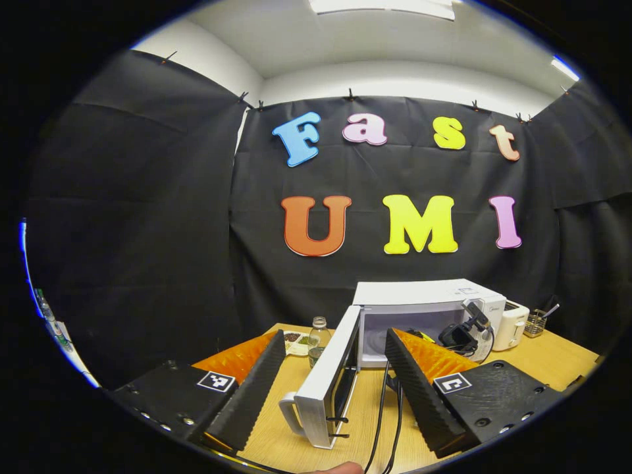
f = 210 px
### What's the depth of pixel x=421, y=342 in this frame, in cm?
~11.1 centimetres

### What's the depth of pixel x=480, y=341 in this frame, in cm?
~30.8 centimetres

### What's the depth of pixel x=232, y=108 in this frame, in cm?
~81.8 centimetres

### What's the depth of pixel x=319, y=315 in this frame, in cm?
~82.3 centimetres

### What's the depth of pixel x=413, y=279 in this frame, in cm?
~77.2 centimetres

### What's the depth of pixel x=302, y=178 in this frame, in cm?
~90.8 centimetres

